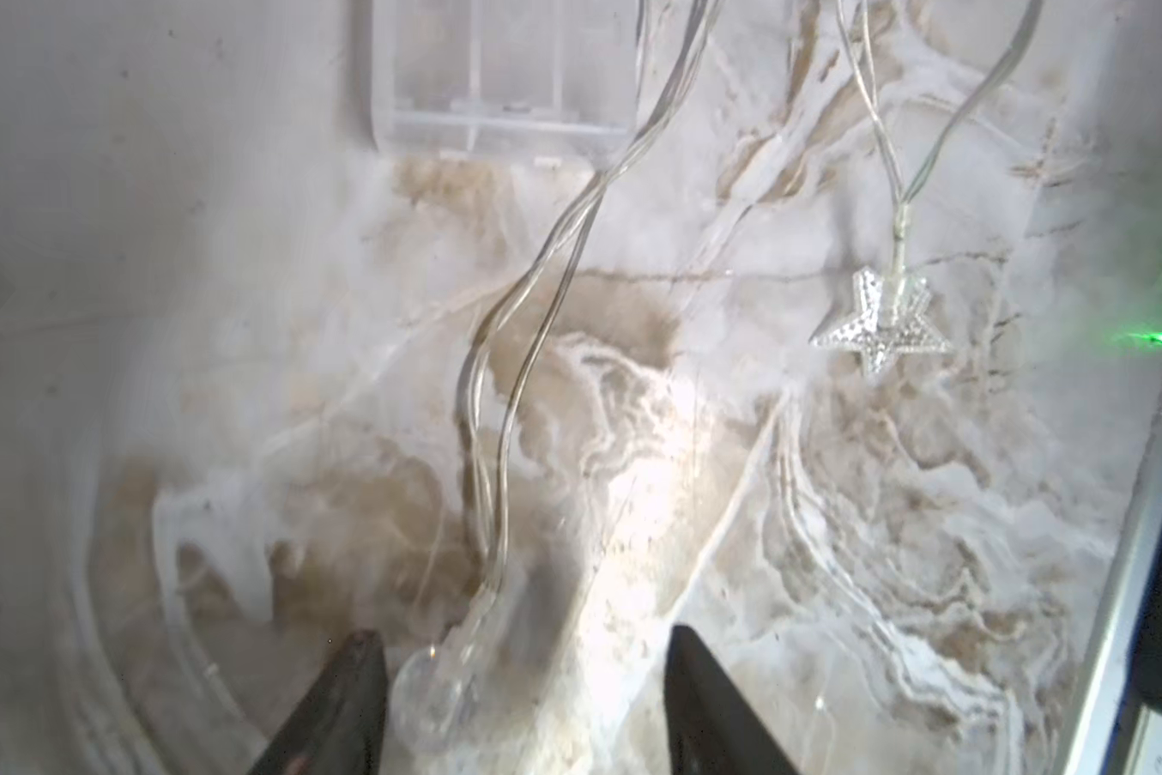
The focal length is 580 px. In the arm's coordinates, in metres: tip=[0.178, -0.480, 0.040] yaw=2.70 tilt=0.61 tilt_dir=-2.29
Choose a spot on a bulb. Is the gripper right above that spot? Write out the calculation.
Bulb: pixel (427, 687)
Where the gripper would land: (507, 607)
Offset right in the picture ≈ -0.016 m
Offset up in the picture ≈ -0.014 m
Picture right, in the arm's axes = (cos(yaw), sin(yaw)) = (cos(2.70), sin(2.70)) = (-0.904, 0.427)
Picture up, in the arm's axes = (-sin(yaw), cos(yaw)) = (-0.427, -0.904)
Move = offset right × picture right + offset up × picture up = -0.016 × (-0.904, 0.427) + (-0.014) × (-0.427, -0.904) = (0.020, 0.006) m
Target = tip + move = (0.178, -0.480) + (0.020, 0.006) = (0.198, -0.474) m
Length of the move = √(0.020² + 0.006²) = 0.021 m
Lined up (within 0.02 m)? 0.021 ≥ 0.02, so no
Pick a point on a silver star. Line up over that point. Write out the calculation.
Silver star: pixel (882, 322)
Where the gripper would land: (507, 607)
Offset right in the picture ≈ 0.092 m
Offset up in the picture ≈ 0.057 m
Picture right, in the arm's axes = (cos(yaw), sin(yaw)) = (cos(2.70), sin(2.70)) = (-0.904, 0.427)
Picture up, in the arm's axes = (-sin(yaw), cos(yaw)) = (-0.427, -0.904)
Move = offset right × picture right + offset up × picture up = 0.092 × (-0.904, 0.427) + 0.057 × (-0.427, -0.904) = (-0.108, -0.012) m
Target = tip + move = (0.178, -0.480) + (-0.108, -0.012) = (0.070, -0.492) m
Length of the move = √((-0.108)² + (-0.012)²) = 0.109 m
Lined up already (within 0.02 m)? 0.109 ≥ 0.02, so no
